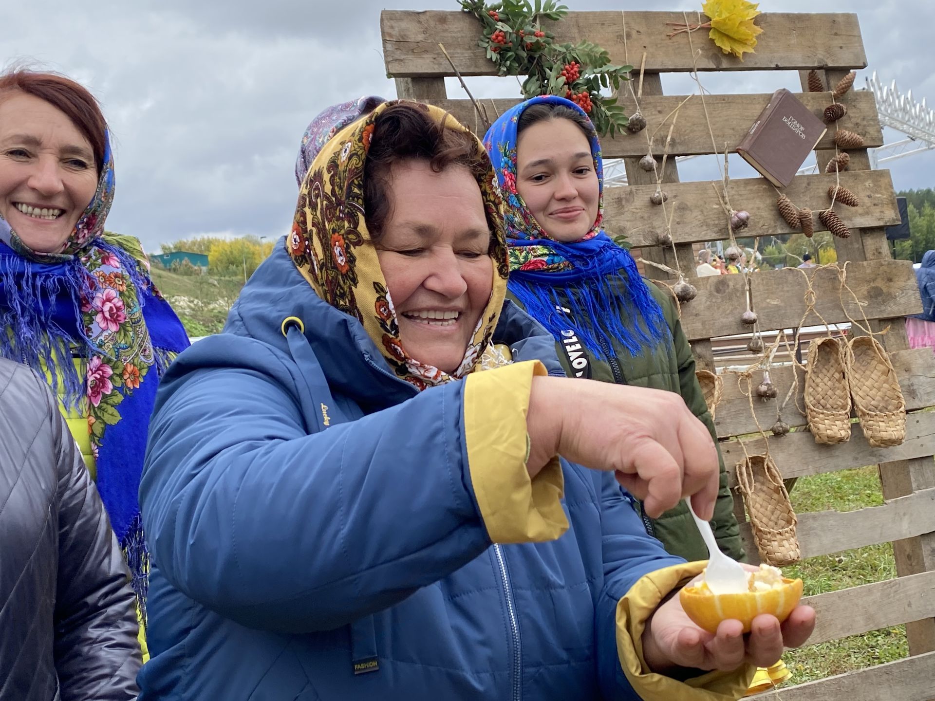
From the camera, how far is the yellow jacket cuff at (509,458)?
About 111.1 cm from the camera.
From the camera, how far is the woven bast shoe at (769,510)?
About 248.2 cm from the camera.
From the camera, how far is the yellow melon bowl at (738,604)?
About 124.3 cm from the camera.
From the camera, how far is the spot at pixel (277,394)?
About 128.5 cm from the camera.
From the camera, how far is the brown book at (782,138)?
About 270.8 cm from the camera.
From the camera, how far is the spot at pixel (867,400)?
About 267.3 cm from the camera.
